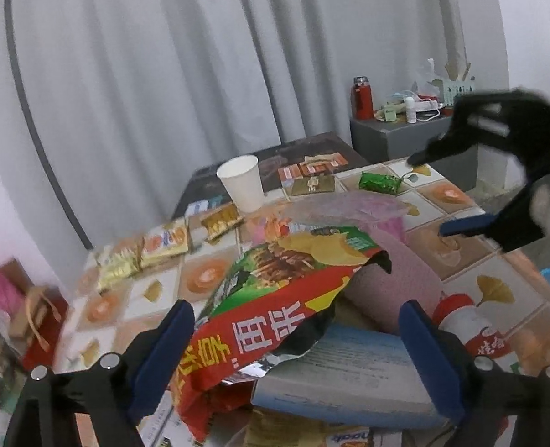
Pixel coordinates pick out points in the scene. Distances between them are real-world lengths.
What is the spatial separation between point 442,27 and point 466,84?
1.422 ft

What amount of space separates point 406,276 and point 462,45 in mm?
1444

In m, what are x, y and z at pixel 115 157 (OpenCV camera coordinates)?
(-0.650, -0.268, 0.984)

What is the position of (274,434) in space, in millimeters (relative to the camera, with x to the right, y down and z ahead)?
(-2, 132, 140)

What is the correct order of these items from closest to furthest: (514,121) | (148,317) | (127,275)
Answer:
(514,121), (148,317), (127,275)

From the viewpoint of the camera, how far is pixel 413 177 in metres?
0.459

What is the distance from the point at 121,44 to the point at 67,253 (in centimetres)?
89.2

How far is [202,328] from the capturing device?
0.521ft

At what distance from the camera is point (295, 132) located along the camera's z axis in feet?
3.405

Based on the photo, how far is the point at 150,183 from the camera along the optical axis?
111.0 cm

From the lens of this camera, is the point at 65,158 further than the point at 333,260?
Yes

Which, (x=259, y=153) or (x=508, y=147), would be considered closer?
(x=508, y=147)

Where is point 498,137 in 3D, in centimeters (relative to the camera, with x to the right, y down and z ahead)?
(15.9, -6.3, 14.7)

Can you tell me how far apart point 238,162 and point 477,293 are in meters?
0.425

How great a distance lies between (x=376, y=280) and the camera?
0.678 feet

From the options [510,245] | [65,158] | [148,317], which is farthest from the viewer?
[65,158]

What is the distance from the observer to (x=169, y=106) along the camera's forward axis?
0.971 metres

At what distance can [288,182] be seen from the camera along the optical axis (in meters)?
0.701

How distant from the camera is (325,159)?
0.771m

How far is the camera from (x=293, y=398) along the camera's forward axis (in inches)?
5.24

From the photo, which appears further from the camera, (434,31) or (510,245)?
(434,31)

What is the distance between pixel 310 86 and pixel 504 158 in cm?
98.4

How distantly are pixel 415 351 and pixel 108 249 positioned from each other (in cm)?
65.4
